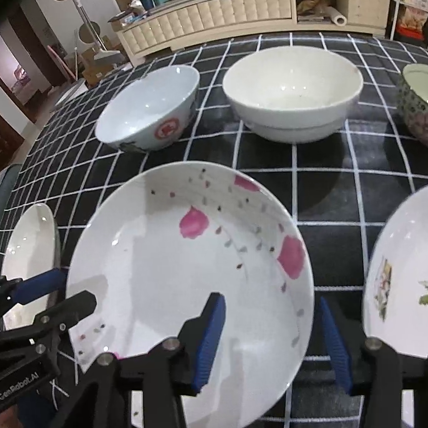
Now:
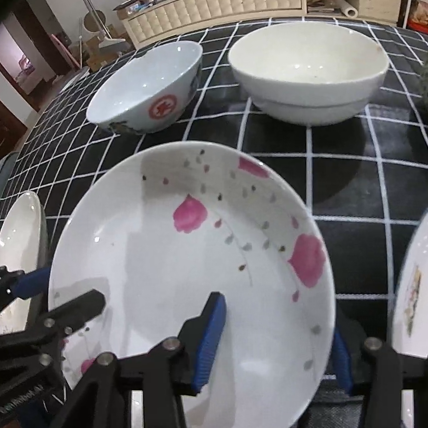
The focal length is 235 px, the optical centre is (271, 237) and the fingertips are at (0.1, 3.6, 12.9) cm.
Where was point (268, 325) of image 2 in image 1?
[261, 313]
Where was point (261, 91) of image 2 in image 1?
[251, 117]
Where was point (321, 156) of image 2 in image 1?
[305, 170]
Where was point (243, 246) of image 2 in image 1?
[240, 248]
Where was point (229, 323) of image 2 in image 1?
[227, 316]
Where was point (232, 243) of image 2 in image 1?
[231, 246]
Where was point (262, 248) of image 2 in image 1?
[256, 249]
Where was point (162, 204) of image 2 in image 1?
[170, 214]
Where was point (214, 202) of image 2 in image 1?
[214, 212]
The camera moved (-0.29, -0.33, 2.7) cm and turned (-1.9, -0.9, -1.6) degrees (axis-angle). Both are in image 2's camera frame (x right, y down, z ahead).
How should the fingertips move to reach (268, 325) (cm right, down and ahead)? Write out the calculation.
Match in image 1: (261, 313)
Lens distortion: small
Corrected for the turn = (261, 313) rotated by (1.9, 0.9, 1.6) degrees = (263, 304)
Shift in y = 304 - 325 = -21 px
Pixels from centre = 304 - 237 = 67 px
Depth = (focal length · move down - pixels from centre · move ahead) / shift = (235 · (-0.33) - 67 · 2.7) / (-21) = (-77.55 - 180.9) / (-21) = -258.45 / (-21) = 12.3 cm
Right of the camera ≈ -0.1 cm
Down from the camera ≈ 4.8 cm
From the fingertips = (right, down, depth) - fingertips = (-0.1, 4.8, 12.3) - (0.1, 3.6, 12.9) = (-0.2, 1.2, -0.6) cm
Would closing now pinch that exact spot? yes
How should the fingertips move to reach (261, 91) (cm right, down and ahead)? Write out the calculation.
Match in image 1: (251, 117)
Lens distortion: too large to triangulate
Depth by eye ≈ 12.0 cm
Right of the camera ≈ -0.6 cm
Down from the camera ≈ -8.7 cm
From the fingertips = (right, down, depth) - fingertips = (-0.6, -8.7, 12.0) - (0.1, 3.6, 12.9) = (-0.7, -12.3, -0.9) cm
Would closing now pinch that exact spot? no
